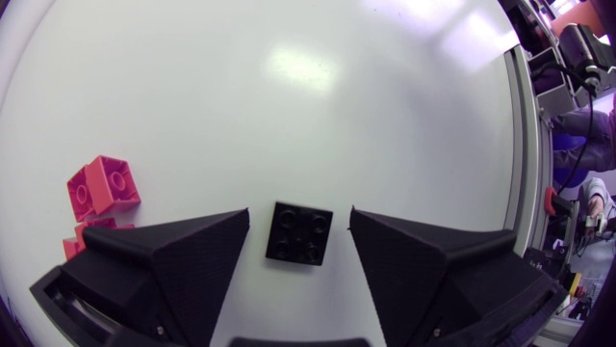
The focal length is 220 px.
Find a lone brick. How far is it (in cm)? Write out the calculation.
Position in the image: (299, 233)
Edge pixels: (271, 229), (327, 240)
Apparent span = √((327 − 271)² + (240 − 229)²) = 57 px
Real span ≈ 3.0 cm
Depth = focal length × real span ÷ apparent span = 220 × 3.0 ÷ 57 = 11.6 cm
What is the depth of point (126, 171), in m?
0.12
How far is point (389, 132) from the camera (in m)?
0.14
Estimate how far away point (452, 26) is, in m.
0.17
